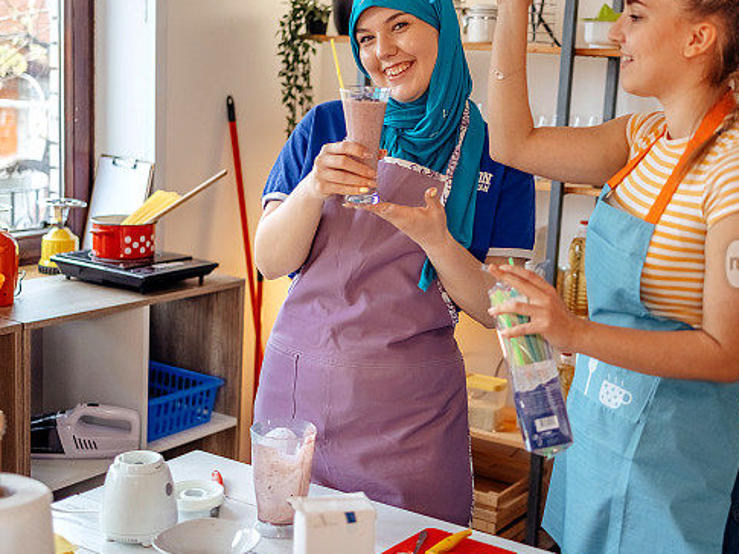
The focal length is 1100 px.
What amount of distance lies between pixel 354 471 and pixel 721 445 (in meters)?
0.65

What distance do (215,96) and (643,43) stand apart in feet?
7.50

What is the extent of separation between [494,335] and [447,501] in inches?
69.5

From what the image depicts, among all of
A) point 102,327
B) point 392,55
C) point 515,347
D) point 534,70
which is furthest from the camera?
point 534,70

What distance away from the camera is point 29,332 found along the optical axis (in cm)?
252

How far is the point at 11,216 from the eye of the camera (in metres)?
3.33

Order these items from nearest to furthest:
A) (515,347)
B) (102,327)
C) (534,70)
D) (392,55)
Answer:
1. (515,347)
2. (392,55)
3. (102,327)
4. (534,70)

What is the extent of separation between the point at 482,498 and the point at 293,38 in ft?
5.41

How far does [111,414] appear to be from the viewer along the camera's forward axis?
2920mm

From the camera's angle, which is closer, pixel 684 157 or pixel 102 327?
pixel 684 157

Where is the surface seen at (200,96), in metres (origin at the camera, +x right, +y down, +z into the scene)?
(-0.54, -0.58, 3.57)

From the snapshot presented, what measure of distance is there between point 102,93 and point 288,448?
2224 millimetres

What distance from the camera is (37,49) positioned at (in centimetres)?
334

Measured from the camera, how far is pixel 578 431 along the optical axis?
170 cm

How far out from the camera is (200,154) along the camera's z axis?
362cm

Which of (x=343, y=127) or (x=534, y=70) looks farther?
(x=534, y=70)

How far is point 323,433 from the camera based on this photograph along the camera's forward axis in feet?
6.42

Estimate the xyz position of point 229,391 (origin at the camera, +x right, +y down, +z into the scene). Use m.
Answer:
(-0.40, 0.33, 3.20)

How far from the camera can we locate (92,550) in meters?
1.51

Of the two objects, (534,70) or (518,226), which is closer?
(518,226)

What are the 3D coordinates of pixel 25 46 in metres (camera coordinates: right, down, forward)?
(-1.00, -0.68, 3.30)

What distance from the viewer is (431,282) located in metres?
1.93

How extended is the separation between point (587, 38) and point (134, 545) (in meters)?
2.17
